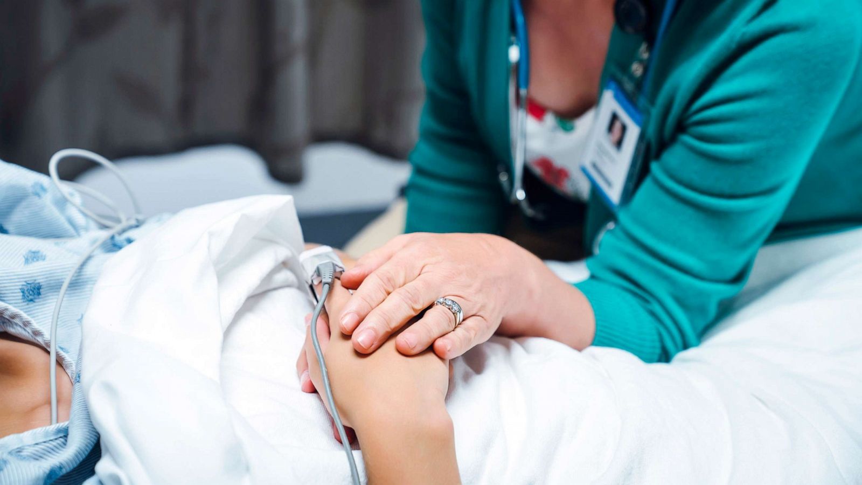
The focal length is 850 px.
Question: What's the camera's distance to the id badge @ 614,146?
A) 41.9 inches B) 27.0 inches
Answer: B) 27.0 inches

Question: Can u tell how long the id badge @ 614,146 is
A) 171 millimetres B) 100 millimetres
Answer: B) 100 millimetres

